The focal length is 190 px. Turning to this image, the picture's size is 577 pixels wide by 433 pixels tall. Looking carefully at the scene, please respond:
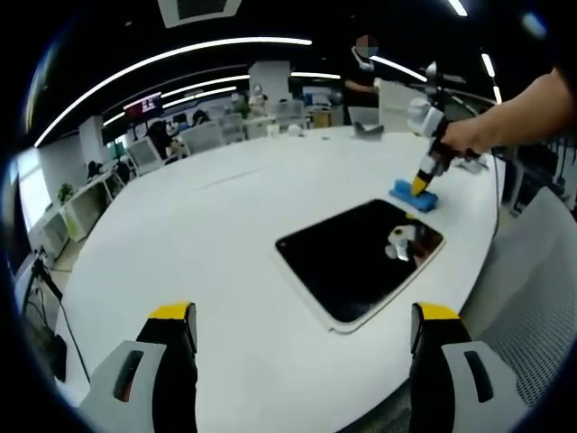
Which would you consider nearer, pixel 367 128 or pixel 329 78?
pixel 367 128

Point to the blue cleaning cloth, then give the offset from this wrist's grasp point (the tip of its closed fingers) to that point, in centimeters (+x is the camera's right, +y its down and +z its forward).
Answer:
[425,202], offset (25.1, -8.5, 19.2)

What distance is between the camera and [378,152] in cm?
67.5

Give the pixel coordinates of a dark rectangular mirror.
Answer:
(359, 257)

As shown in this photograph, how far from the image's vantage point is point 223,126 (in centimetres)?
241.5

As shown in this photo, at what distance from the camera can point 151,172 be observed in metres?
0.83

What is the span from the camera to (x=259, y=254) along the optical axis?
26.2cm

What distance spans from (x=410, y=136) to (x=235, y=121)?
239.9 centimetres

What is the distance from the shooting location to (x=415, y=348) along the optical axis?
0.07 m

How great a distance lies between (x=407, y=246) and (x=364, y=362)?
0.567 feet

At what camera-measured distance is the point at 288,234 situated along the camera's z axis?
0.938ft

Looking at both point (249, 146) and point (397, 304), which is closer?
point (397, 304)

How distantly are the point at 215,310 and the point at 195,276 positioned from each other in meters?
0.07

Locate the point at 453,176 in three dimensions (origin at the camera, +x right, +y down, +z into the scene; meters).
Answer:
(0.522, -0.147, 0.473)

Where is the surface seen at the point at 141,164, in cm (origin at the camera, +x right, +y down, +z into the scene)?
(-172.2, -60.8, 149.7)

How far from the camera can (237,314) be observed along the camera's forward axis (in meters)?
0.18

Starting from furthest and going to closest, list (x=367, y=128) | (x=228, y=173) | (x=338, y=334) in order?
(x=367, y=128)
(x=228, y=173)
(x=338, y=334)

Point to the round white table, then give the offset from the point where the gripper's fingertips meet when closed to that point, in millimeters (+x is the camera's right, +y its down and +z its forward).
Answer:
(207,234), offset (-157, -25, 185)

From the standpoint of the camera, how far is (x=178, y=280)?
8.79 inches

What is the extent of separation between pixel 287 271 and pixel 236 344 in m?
0.11
